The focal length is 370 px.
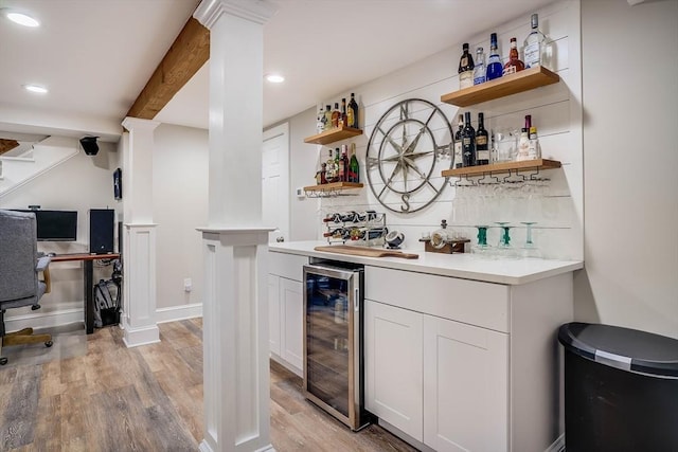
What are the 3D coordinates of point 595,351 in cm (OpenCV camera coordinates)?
(99, 48, 141)

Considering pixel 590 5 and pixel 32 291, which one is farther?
pixel 32 291

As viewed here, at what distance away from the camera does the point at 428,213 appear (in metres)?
2.47

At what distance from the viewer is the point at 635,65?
162 centimetres

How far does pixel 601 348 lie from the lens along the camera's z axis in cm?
142

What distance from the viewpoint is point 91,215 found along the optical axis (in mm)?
3986

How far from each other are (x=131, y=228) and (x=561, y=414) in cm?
355

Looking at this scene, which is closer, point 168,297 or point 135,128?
point 135,128

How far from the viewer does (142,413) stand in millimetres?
2195

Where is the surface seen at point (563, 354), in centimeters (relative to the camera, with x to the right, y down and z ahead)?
(105, 60, 172)

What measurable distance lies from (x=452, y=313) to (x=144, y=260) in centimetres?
303

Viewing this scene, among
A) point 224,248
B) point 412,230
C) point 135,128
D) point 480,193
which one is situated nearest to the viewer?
point 224,248

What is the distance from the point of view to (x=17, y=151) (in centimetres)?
384

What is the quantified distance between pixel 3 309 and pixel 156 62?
2301mm

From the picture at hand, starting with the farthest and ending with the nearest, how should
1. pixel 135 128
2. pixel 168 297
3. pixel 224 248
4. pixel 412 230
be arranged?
pixel 168 297 → pixel 135 128 → pixel 412 230 → pixel 224 248

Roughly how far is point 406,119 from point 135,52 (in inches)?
71.2

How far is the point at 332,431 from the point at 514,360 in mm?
1104

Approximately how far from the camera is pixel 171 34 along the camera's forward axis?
2096mm

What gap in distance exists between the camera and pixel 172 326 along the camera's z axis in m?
3.99

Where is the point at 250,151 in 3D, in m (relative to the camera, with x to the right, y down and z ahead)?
(-0.39, -0.33, 1.61)

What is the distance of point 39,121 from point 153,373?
266cm

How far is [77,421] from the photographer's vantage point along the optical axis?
6.88ft

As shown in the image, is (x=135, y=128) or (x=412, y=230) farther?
(x=135, y=128)
